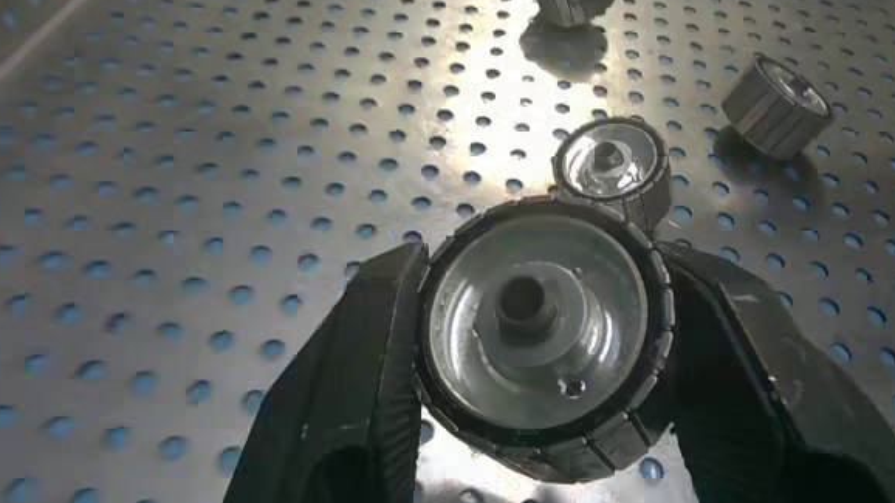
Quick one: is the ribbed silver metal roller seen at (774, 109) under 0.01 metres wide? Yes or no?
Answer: No.
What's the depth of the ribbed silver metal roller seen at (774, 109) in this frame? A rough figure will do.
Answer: Approx. 0.22 metres.
